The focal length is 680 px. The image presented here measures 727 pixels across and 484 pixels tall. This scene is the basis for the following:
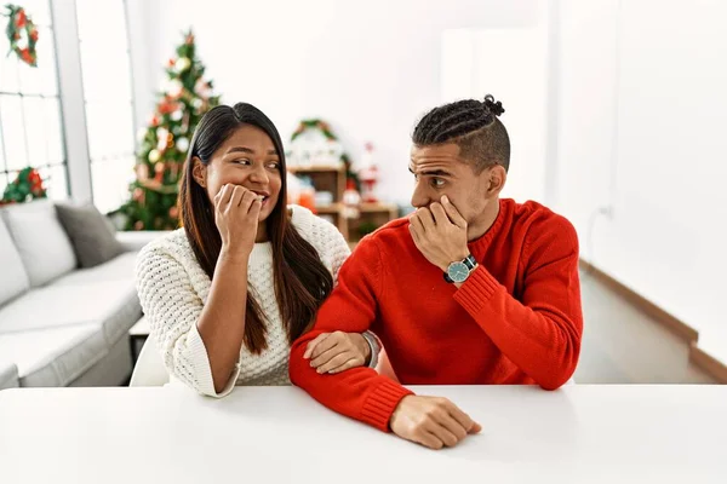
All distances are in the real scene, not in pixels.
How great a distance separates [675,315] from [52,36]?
14.7 feet

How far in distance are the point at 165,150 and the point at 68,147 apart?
2.31 feet

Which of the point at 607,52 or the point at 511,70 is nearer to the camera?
the point at 607,52

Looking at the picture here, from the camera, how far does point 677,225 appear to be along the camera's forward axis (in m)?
3.65

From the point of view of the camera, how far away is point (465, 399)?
1.23 metres

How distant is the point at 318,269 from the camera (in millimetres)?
1643

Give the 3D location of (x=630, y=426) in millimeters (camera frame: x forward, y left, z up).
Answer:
(1120, -438, -303)

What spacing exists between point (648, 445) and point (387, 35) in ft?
19.9

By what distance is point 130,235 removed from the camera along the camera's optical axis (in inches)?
188

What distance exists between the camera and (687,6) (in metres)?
3.54

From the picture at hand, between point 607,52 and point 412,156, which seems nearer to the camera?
point 412,156

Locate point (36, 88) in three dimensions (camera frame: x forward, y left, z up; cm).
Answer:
(461, 221, 104)

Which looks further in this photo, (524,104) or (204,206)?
(524,104)

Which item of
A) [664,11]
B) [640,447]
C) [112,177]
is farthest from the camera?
[112,177]

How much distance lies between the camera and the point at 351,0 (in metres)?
6.61

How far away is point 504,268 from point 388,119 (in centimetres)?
539

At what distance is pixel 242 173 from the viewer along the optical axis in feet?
4.91

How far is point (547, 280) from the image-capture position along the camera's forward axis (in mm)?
1444

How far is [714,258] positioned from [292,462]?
2.86 meters

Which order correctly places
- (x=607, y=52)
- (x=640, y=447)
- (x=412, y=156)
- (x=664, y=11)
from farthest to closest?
1. (x=607, y=52)
2. (x=664, y=11)
3. (x=412, y=156)
4. (x=640, y=447)

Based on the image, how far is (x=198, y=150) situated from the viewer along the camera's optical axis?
1.55m

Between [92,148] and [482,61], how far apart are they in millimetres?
3378

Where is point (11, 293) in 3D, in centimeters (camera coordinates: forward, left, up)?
(334, 172, -25)
